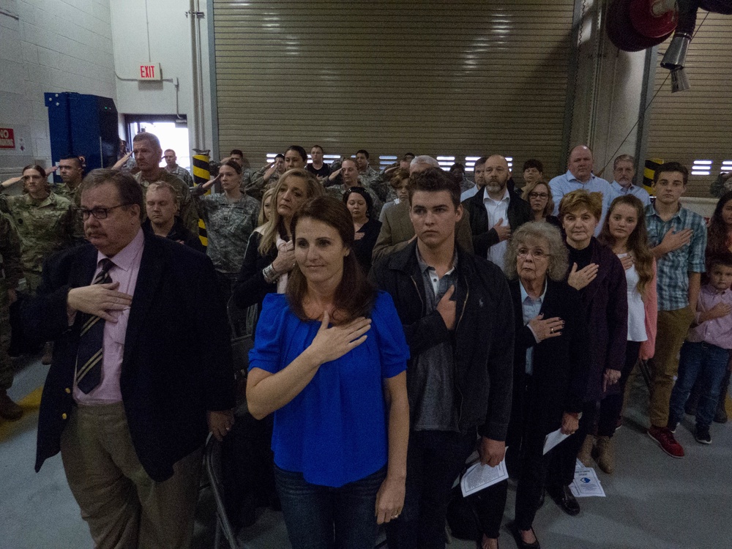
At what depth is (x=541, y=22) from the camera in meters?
7.61

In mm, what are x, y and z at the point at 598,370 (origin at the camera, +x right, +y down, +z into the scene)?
(1283, 531, 2697)

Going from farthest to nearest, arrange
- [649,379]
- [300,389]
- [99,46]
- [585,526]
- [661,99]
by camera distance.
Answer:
[99,46]
[661,99]
[649,379]
[585,526]
[300,389]

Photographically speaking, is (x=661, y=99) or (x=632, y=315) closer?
(x=632, y=315)

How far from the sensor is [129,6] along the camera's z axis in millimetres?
9789

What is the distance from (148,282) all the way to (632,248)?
2722mm

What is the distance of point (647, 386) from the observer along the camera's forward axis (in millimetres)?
4371

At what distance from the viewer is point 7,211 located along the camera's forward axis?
4.84 m

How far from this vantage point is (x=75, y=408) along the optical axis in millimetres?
1840

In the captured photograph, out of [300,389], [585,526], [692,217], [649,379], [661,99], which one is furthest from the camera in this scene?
[661,99]

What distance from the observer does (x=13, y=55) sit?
22.0ft

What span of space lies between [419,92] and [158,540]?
7.47 metres

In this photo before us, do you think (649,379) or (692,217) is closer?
(692,217)

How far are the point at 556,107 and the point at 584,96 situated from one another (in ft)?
1.72

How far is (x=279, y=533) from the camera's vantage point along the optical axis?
2.51m

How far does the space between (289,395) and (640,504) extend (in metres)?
2.52

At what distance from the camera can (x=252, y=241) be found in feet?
8.77

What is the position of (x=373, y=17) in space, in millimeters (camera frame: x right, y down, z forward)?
(123, -4107, 7801)

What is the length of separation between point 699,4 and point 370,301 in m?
4.77

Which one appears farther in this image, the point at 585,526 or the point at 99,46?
the point at 99,46

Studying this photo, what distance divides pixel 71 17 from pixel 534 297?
976 centimetres

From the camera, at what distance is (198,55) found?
799 cm

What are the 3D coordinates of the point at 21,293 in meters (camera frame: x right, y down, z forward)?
(-2.79, 0.15, 3.96)
